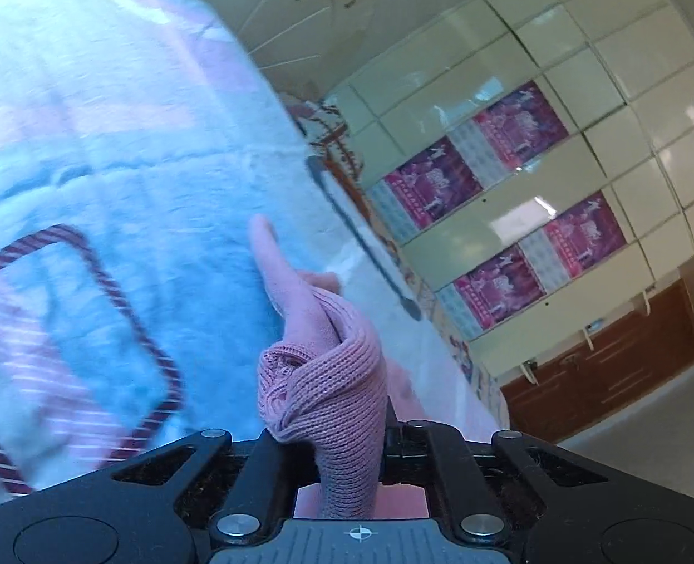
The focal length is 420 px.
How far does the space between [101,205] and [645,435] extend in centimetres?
378.7

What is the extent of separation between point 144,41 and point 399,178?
7.109 feet

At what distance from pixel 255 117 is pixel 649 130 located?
8.279 ft

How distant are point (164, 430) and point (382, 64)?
2411 millimetres

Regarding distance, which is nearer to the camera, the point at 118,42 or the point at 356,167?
the point at 118,42

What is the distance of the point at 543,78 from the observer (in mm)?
1967

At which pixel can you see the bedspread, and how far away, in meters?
[82, 170], 0.164 meters

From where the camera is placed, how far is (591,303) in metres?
2.314

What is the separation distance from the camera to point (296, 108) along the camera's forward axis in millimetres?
1573

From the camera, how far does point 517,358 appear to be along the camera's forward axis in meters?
2.542

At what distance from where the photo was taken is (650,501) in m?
0.053

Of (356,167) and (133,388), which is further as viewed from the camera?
(356,167)

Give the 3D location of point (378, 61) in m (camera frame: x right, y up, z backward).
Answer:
(0.174, 1.295, -2.201)

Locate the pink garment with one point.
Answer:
(327, 364)

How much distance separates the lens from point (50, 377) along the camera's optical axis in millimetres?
109

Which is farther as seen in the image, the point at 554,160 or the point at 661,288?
the point at 661,288

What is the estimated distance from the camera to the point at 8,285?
10.9 centimetres

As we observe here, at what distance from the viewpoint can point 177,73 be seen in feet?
0.940

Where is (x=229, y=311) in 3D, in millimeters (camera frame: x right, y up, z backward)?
(-59, -14, -205)
